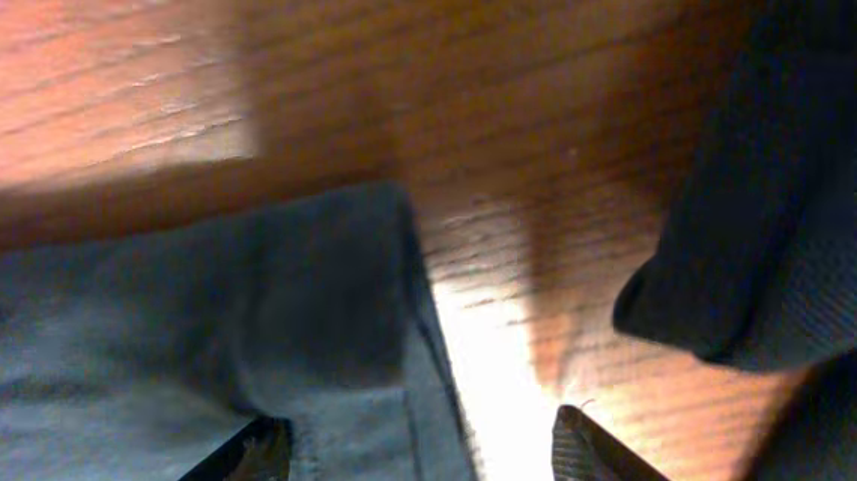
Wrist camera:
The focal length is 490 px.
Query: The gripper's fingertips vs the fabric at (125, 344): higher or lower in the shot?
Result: In the shot, the gripper's fingertips appear lower than the fabric at (125, 344).
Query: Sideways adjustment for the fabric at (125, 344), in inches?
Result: Roughly 2.2 in to the left for the fabric at (125, 344).
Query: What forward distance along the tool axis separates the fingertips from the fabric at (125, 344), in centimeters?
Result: The fabric at (125, 344): 0.5 cm.
